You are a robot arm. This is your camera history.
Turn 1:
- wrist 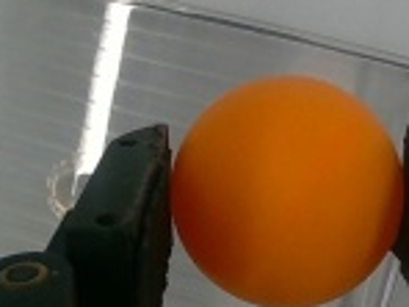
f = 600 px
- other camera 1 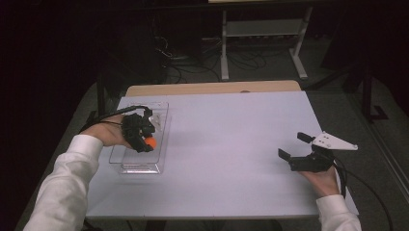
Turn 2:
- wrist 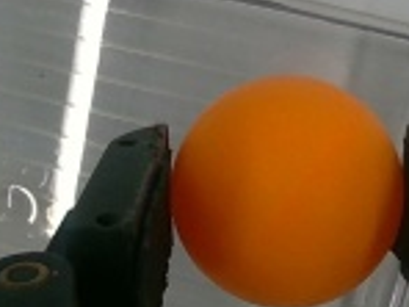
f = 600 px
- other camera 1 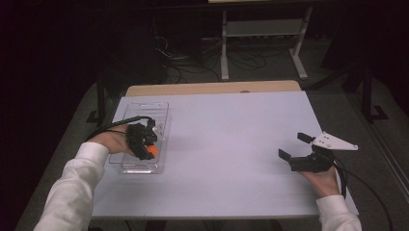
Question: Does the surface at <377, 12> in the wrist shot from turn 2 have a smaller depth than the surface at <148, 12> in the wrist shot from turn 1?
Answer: Yes.

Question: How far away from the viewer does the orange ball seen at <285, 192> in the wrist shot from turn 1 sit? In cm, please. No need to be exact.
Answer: Around 8 cm.

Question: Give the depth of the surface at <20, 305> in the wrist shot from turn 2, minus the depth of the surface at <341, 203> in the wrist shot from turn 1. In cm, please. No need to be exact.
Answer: -2 cm.

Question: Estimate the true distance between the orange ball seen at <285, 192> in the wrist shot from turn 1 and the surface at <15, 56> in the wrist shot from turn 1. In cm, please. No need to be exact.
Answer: Around 19 cm.

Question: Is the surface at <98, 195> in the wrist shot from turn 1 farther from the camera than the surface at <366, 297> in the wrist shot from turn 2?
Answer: No.

